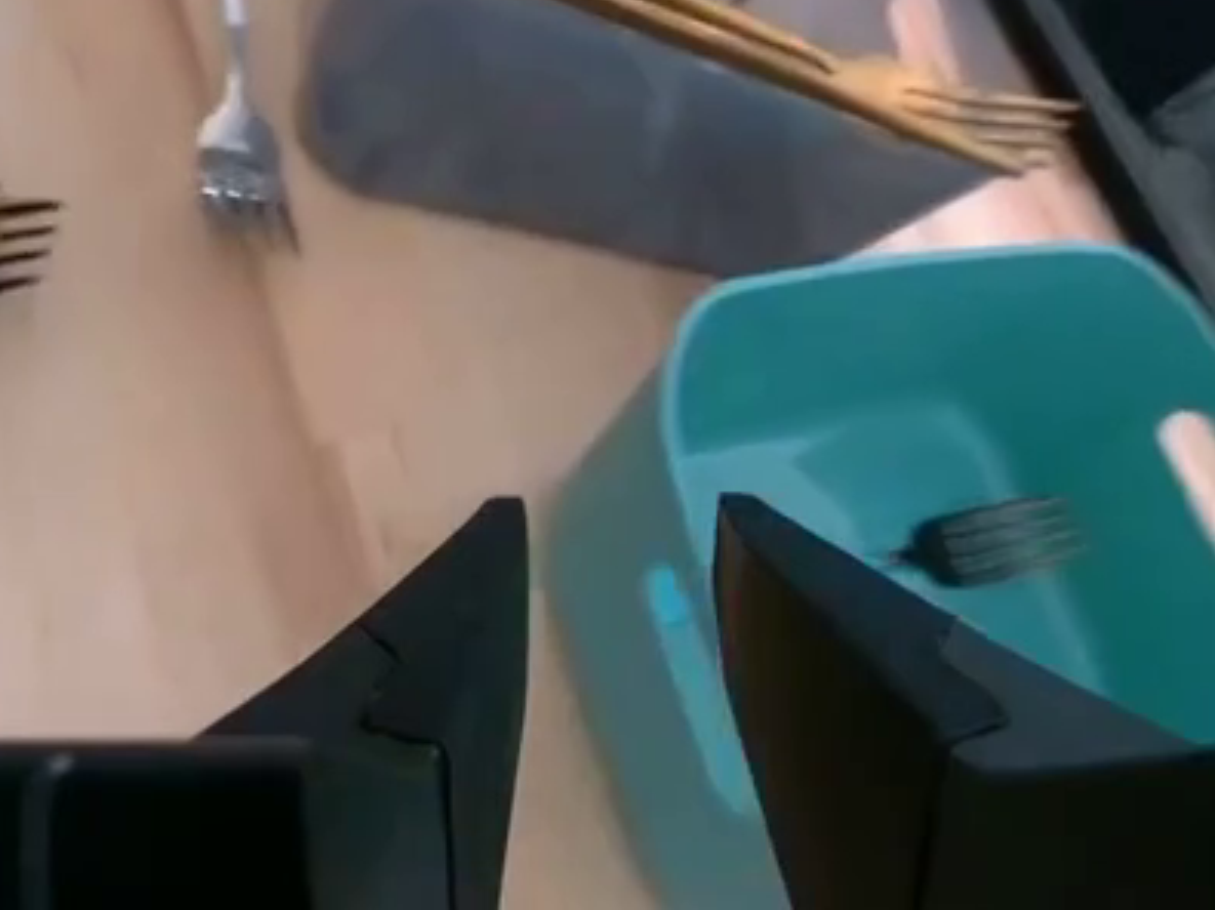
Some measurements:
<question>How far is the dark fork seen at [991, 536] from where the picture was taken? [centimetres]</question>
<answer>About 31.0 centimetres.</answer>
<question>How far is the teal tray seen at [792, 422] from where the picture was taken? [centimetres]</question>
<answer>About 29.6 centimetres.</answer>
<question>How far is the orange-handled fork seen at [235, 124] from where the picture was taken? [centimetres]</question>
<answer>About 26.2 centimetres.</answer>
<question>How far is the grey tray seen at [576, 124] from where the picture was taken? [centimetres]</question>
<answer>About 25.4 centimetres.</answer>
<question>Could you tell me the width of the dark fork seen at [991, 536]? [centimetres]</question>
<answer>Somewhere near 2.4 centimetres.</answer>
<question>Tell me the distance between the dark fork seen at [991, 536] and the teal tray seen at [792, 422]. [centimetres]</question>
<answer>~7.7 centimetres</answer>
